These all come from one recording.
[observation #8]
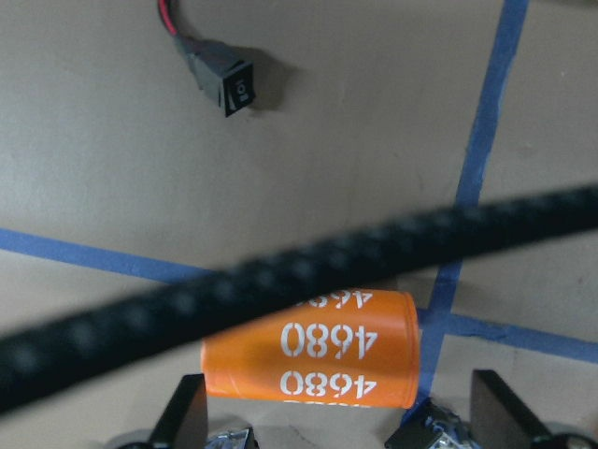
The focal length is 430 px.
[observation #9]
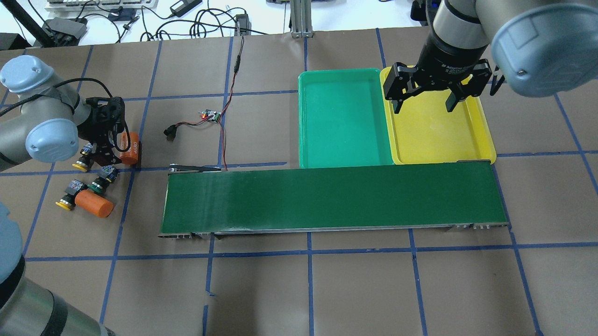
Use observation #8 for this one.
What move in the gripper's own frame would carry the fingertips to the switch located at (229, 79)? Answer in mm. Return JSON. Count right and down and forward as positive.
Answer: {"right_mm": -40, "down_mm": -112, "forward_mm": 19}
